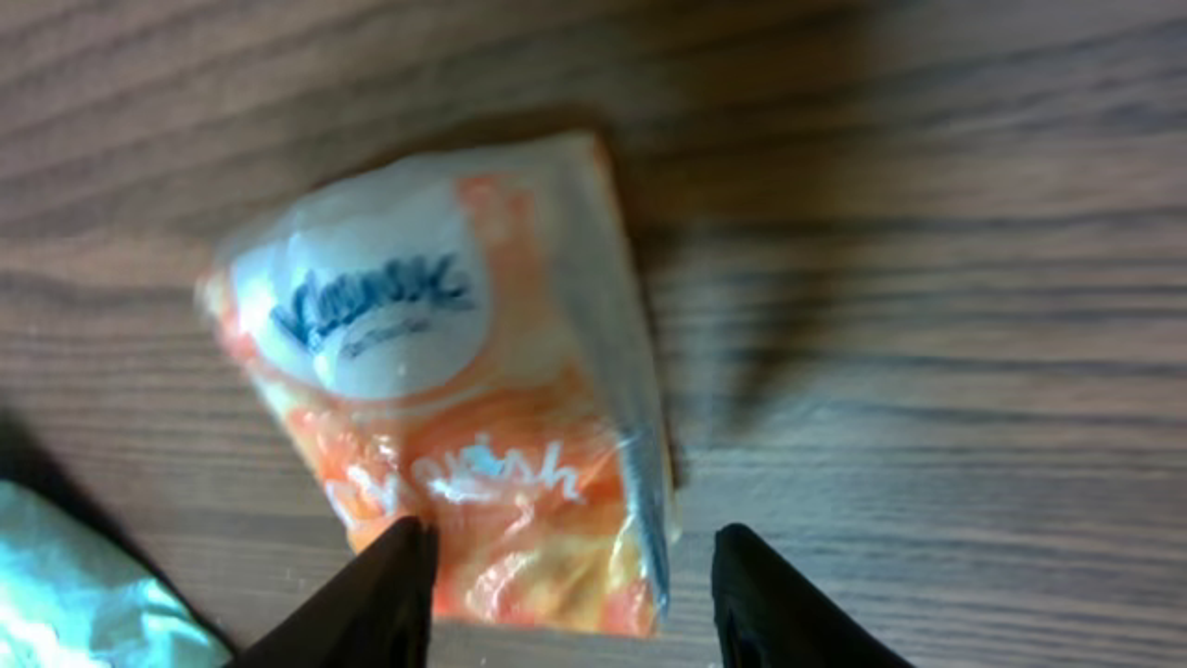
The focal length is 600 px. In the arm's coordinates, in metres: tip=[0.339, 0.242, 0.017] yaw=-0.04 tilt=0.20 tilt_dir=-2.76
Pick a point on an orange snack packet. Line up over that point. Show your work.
Orange snack packet: at (421, 307)
Spot straight below the gripper: (586, 552)
Error right in the picture ≈ -0.019 m
Error up in the picture ≈ 0.043 m
Picture right, in the arm's axes = (cos(yaw), sin(yaw)) = (cos(-0.04), sin(-0.04)) = (0.999, -0.040)
Picture up, in the arm's axes = (-sin(yaw), cos(yaw)) = (0.040, 0.999)
Move = error right × picture right + error up × picture up = -0.019 × (0.999, -0.040) + 0.043 × (0.040, 0.999) = (-0.017, 0.044) m
Goal = tip + move = (0.339, 0.242) + (-0.017, 0.044) = (0.322, 0.286) m
Length of the move = √((-0.017)² + 0.044²) = 0.047 m
Lined up before moving (within 0.02 m)? 0.047 ≥ 0.02, so no
